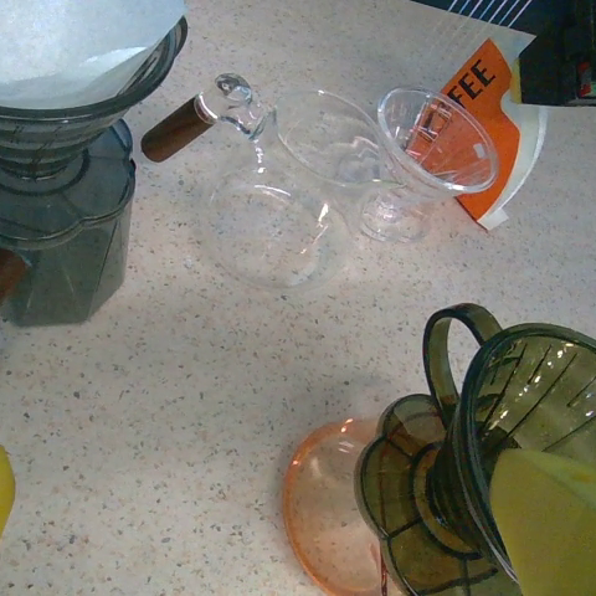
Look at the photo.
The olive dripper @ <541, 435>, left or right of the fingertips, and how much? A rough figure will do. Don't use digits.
right: twelve centimetres
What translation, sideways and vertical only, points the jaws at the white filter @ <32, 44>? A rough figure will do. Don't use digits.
left: nine centimetres / up: eight centimetres
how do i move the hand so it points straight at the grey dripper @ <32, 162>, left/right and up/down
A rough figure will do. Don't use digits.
left: nine centimetres / up: three centimetres
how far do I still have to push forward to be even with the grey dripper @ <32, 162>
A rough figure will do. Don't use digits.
thirteen centimetres
